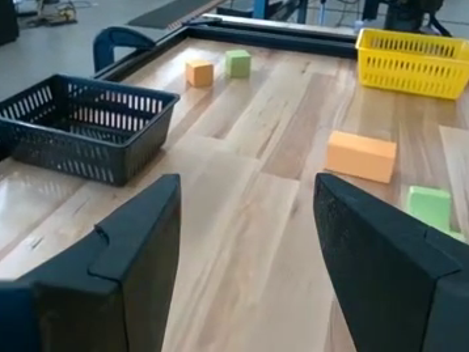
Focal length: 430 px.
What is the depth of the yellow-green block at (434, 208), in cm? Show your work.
True span ≈ 3.0 cm
Edges: (408, 205), (449, 211)
Span in the image = √((449 − 408)² + (211 − 205)²) = 41 px
Distance from the camera = focal length × true span / span in the image = 430 × 3.0 / 41 = 31.5 cm
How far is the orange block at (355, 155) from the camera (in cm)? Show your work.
True span ≈ 5.8 cm
Edges: (328, 150), (393, 163)
Span in the image = √((393 − 328)² + (163 − 150)²) = 66 px
Distance from the camera = focal length × true span / span in the image = 430 × 5.8 / 66 = 37.8 cm
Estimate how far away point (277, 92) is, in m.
0.57
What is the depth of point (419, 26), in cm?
65.8
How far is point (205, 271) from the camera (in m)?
0.29
